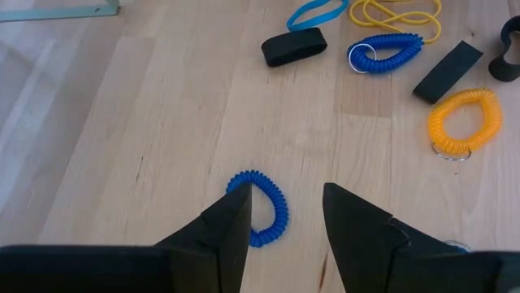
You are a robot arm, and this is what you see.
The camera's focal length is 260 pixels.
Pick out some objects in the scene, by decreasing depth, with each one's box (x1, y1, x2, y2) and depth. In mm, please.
1. light green metal bar: [0, 0, 119, 23], 307 mm
2. light blue rubber band: [287, 0, 349, 32], 254 mm
3. black fabric strap: [262, 28, 327, 67], 231 mm
4. blue spiral wristband: [347, 33, 424, 73], 223 mm
5. black fabric strap: [414, 41, 483, 104], 206 mm
6. yellow cord: [427, 90, 502, 155], 198 mm
7. blue spiral wristband: [226, 170, 288, 247], 192 mm

